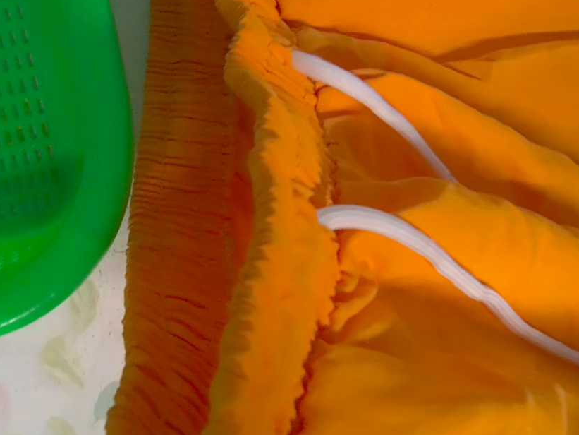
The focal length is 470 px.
<question>What's the 3D distance point column 458, row 103 to point column 497, row 109?
[1] 2.6 cm [2] 1.4 cm [3] 0.7 cm</question>
<answer>[1]</answer>
<question>Guess how far point column 30, row 354 is from the lens.
[1] 49.0 cm [2] 23.2 cm [3] 103.6 cm</question>
<answer>[2]</answer>
<question>closer one? point column 551, row 164 / point column 77, row 57
[1] point column 551, row 164 [2] point column 77, row 57</question>
<answer>[2]</answer>
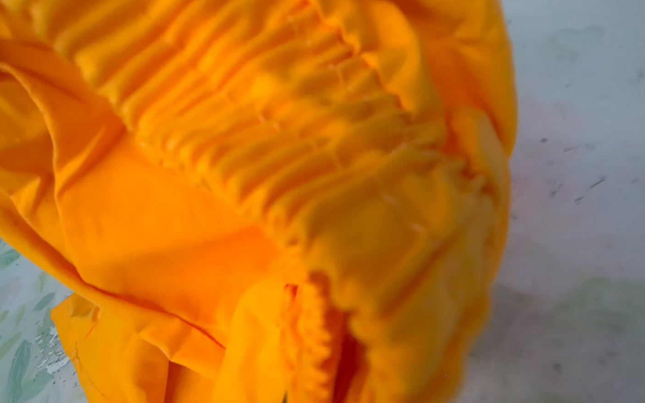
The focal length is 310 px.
<question>What's the 3D distance point column 238, row 49 to point column 602, row 50?
[1] 66.3 cm [2] 32.6 cm [3] 134.8 cm</question>
<answer>[2]</answer>
<question>Guess how far point column 44, row 247 is from the lens.
[1] 13.5 cm [2] 26.7 cm</question>
<answer>[1]</answer>
<question>closer one? point column 602, row 50 / point column 253, row 73
[1] point column 253, row 73 [2] point column 602, row 50</question>
<answer>[1]</answer>
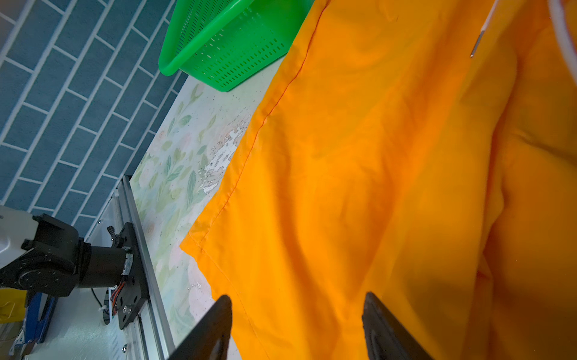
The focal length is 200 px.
<question>What's the 3D distance point column 267, row 64 to point column 218, row 333?
[1] 33.2 cm [2] 15.7 cm</question>
<answer>[1]</answer>
<question>Guess how far point column 267, row 64 is from the lens.
[1] 19.8 cm [2] 31.4 cm</question>
<answer>[2]</answer>
<question>closer one? point column 145, row 52 / point column 365, row 189
[1] point column 145, row 52 [2] point column 365, row 189</question>
<answer>[2]</answer>
